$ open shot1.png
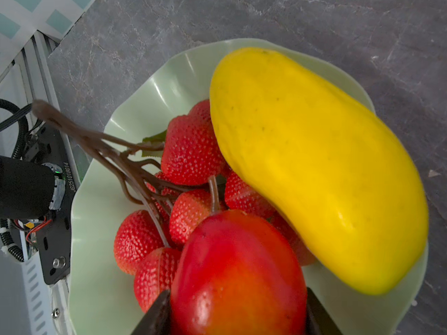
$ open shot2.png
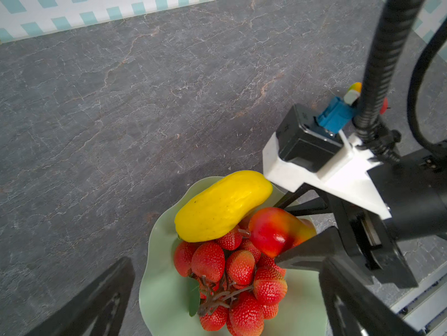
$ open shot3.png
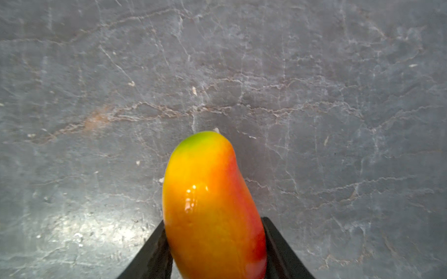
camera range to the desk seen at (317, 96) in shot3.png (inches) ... 5.1
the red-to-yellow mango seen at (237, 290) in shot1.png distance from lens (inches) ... 2.8
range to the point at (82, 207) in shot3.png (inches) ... 4.0
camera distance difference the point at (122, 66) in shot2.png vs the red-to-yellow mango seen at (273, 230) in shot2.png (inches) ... 7.8
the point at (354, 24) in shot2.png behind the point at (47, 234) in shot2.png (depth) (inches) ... 8.8
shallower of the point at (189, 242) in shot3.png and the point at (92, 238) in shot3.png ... point at (189, 242) in shot3.png
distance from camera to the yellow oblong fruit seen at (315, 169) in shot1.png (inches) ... 3.0
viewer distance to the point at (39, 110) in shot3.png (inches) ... 3.8
